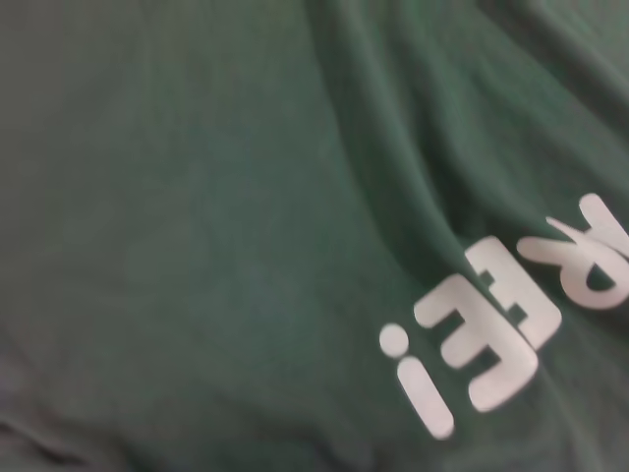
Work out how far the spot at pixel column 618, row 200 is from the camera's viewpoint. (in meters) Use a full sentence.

Seen from the camera, the spot at pixel column 618, row 200 lies at a depth of 0.304 m.

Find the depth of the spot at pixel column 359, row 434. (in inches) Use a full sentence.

The depth of the spot at pixel column 359, row 434 is 10.0 in.

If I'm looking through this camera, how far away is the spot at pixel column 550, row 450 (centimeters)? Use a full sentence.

The range from the camera to the spot at pixel column 550, row 450 is 25.9 cm.

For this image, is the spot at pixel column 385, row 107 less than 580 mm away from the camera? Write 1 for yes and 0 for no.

1

